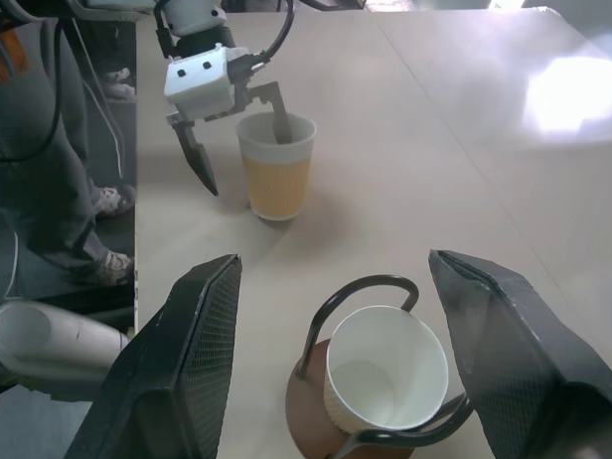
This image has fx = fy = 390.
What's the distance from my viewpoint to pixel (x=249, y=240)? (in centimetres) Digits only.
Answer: 38.3
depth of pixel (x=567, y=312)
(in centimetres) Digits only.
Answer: 36.6
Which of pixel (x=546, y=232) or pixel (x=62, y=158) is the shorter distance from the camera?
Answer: pixel (x=546, y=232)
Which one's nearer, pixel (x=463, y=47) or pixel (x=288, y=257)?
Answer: pixel (x=288, y=257)
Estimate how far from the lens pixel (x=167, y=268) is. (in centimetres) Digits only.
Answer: 36.5
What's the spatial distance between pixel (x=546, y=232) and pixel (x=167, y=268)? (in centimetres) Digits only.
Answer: 39.9
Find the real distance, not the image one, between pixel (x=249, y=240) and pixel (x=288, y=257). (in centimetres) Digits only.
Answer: 4.2
